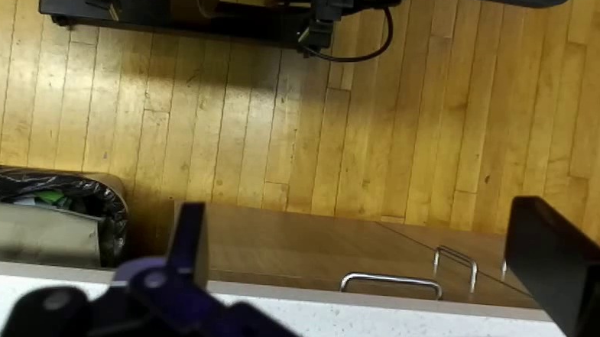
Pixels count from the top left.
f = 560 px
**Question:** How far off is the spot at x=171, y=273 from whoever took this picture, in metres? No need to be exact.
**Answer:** ~0.12 metres

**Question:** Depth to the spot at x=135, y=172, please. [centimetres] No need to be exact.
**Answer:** ~121 centimetres

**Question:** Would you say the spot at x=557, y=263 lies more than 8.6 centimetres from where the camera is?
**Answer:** yep

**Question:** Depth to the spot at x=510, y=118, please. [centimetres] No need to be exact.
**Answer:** ~140 centimetres

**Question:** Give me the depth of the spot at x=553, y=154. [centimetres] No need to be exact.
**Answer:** ~142 centimetres

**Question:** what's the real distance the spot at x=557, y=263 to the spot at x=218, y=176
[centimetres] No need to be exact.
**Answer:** ~113 centimetres

